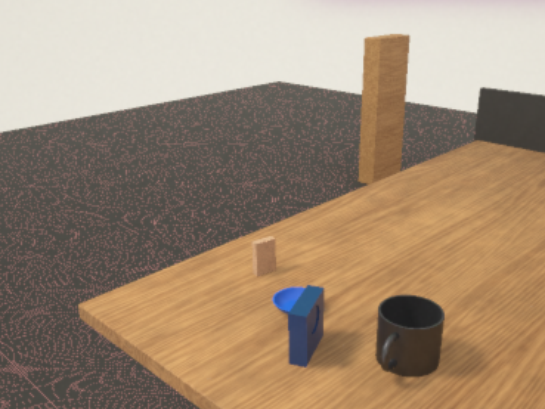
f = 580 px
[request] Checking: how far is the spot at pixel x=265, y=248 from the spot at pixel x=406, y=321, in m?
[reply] roughly 0.302 m
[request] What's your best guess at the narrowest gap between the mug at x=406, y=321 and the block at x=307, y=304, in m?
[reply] roughly 0.083 m
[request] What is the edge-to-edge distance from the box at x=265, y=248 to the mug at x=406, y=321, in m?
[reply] roughly 0.282 m
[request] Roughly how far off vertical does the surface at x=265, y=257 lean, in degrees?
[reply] roughly 0°
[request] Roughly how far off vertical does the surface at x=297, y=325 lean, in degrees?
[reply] roughly 0°
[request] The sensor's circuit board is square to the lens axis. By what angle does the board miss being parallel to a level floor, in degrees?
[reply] roughly 69°
